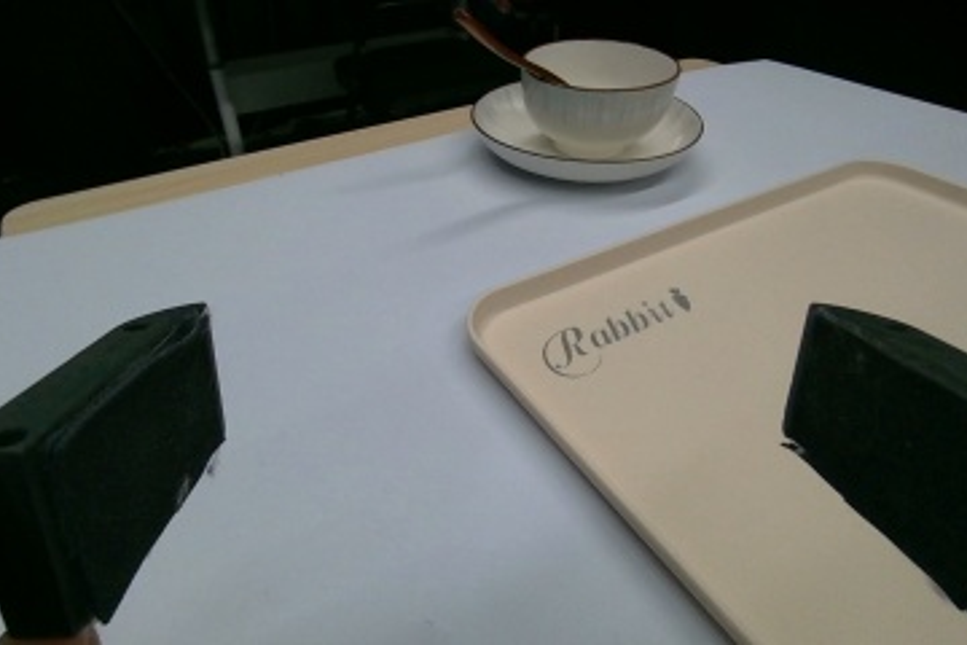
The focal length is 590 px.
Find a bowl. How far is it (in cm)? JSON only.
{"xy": [594, 114], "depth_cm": 40.0}
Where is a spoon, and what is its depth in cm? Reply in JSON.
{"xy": [492, 44], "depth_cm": 37.2}
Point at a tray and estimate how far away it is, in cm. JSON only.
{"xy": [637, 342], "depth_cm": 30.0}
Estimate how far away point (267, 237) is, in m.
0.382
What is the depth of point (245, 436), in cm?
25.6
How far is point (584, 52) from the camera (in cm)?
47.2
